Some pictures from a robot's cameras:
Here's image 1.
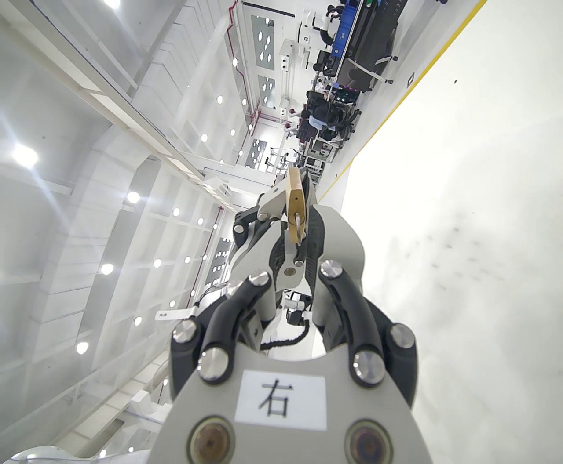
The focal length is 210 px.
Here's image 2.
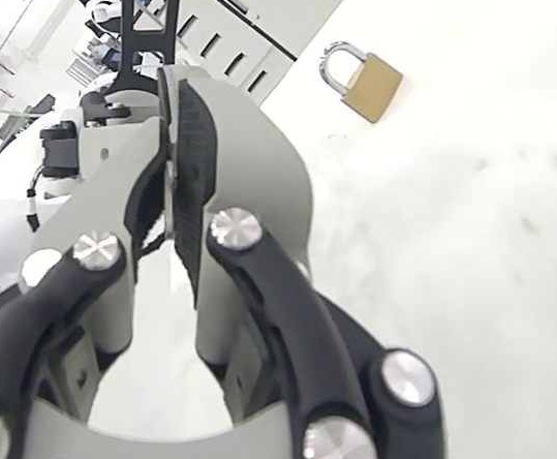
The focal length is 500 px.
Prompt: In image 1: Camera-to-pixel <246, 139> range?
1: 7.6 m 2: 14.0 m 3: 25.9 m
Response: 1

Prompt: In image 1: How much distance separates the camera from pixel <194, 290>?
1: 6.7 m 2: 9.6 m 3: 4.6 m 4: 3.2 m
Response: 1

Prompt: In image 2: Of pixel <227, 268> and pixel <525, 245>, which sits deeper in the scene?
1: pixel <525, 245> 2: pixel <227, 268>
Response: 1

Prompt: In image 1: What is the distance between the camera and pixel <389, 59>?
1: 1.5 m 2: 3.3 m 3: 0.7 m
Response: 2

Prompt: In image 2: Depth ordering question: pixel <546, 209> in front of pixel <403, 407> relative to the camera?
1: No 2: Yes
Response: 1

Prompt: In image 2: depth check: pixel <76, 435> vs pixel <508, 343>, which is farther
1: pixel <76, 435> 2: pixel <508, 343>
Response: 2

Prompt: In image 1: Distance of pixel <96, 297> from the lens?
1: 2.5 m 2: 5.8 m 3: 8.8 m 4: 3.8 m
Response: 4

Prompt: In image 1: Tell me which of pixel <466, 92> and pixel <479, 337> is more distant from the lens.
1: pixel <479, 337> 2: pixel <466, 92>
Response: 2

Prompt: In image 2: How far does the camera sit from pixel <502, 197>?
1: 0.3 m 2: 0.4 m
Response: 1

